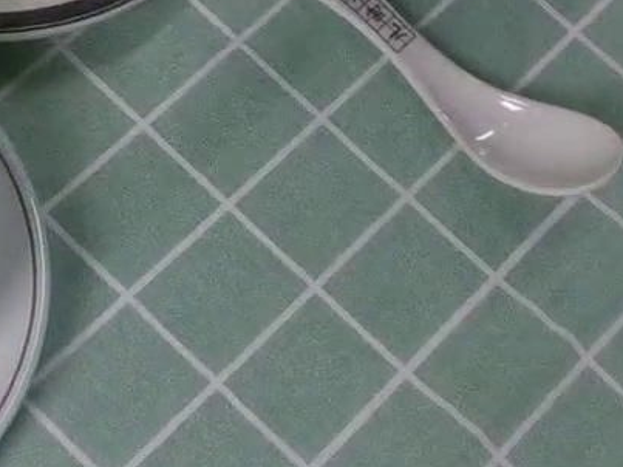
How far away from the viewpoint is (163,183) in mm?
461

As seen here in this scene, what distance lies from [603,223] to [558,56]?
6.6 centimetres

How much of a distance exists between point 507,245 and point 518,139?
0.036 meters

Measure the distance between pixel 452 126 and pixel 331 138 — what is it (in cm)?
4.1

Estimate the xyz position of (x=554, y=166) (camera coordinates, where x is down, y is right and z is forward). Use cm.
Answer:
(-2.2, 8.0, 47.7)

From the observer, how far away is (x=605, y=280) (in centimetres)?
48.5

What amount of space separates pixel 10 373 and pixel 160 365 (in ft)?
0.169

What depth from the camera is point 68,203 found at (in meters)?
0.450

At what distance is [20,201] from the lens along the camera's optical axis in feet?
1.395

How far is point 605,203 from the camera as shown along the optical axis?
499 millimetres

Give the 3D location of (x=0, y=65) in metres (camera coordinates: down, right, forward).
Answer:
(-0.057, -0.104, 0.465)

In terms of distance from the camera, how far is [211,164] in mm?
468

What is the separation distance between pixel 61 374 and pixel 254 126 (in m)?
0.112

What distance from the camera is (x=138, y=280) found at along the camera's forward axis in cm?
44.5

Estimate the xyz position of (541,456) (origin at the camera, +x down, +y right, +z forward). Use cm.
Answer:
(7.2, 7.3, 45.3)

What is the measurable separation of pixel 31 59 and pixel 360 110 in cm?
11.5

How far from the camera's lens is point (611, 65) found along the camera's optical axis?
523 mm

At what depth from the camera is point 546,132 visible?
0.486 meters
